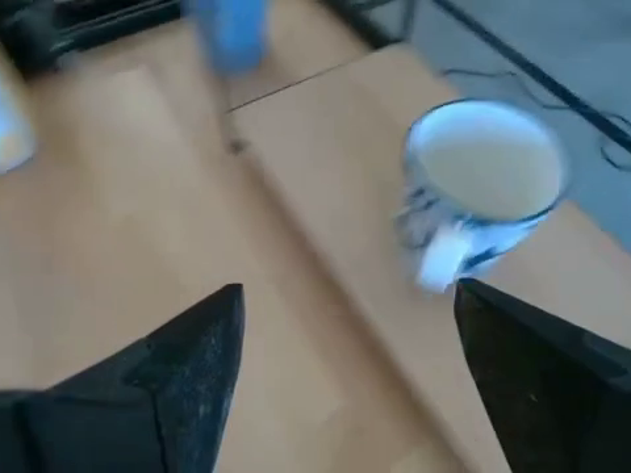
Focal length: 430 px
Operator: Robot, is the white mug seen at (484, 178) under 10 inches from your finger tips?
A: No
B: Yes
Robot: B
